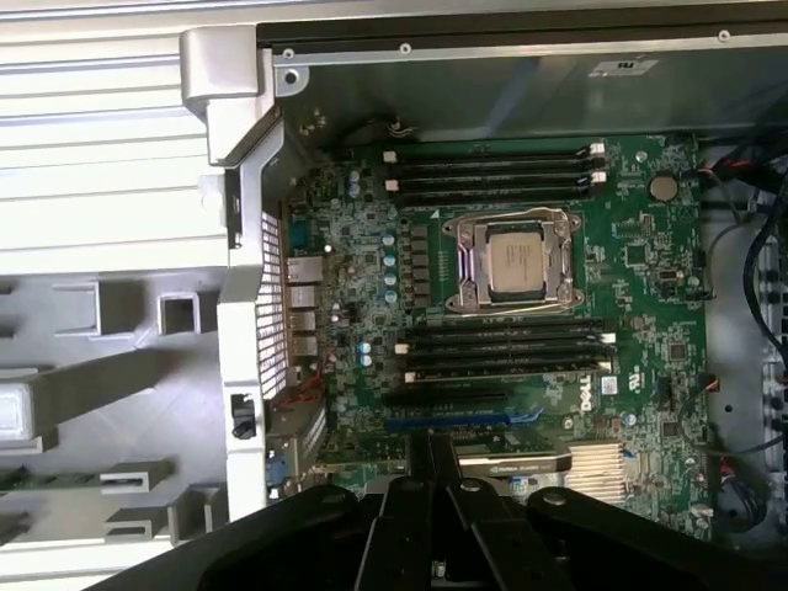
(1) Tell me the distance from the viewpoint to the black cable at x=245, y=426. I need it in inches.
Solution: Looking through the camera, the black cable at x=245, y=426 is about 8.2 inches away.
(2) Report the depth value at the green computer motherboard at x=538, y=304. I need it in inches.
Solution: The green computer motherboard at x=538, y=304 is at a depth of 14.0 inches.
